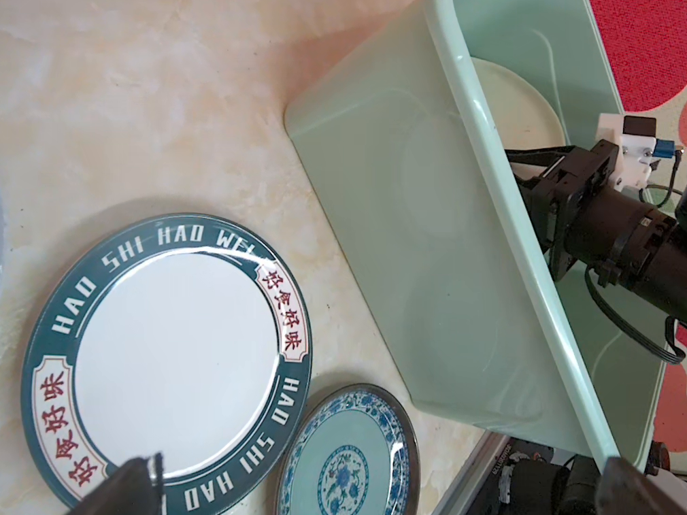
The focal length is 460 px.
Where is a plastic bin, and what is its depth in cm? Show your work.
Location: (511, 355)
Endpoints: (417, 0), (560, 447)
Apparent size = sqrt((560 - 417)**2 + (447 - 0)**2) = 469 px
True size ~ 30.0 cm
Depth = focal length * true size / apparent size = 460 * 30.0 / 469 = 29.4 cm
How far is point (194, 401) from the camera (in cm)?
30.5
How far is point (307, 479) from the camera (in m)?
0.349
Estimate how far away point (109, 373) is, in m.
0.274
